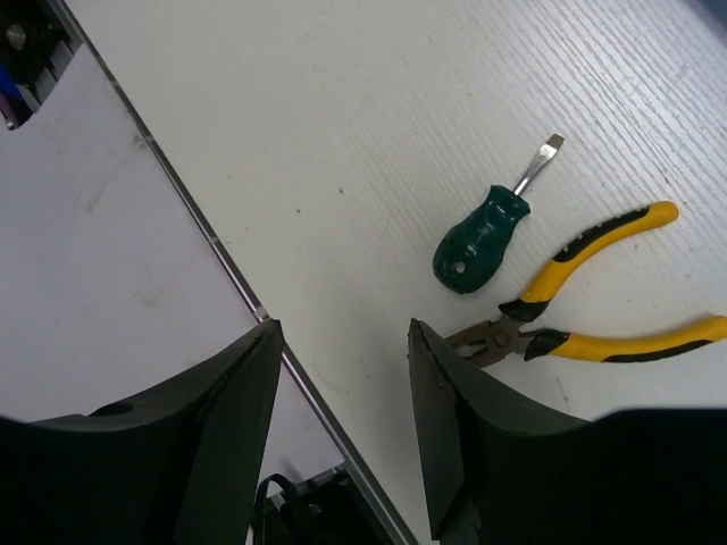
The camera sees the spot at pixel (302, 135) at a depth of 0.290 metres.
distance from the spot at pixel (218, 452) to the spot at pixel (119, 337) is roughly 0.355 metres
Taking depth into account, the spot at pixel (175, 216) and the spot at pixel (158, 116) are 0.076 metres apart.
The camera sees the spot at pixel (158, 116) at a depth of 0.332 metres.
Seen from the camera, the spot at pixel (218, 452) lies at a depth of 0.084 metres.
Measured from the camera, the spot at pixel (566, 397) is 0.254 metres away.
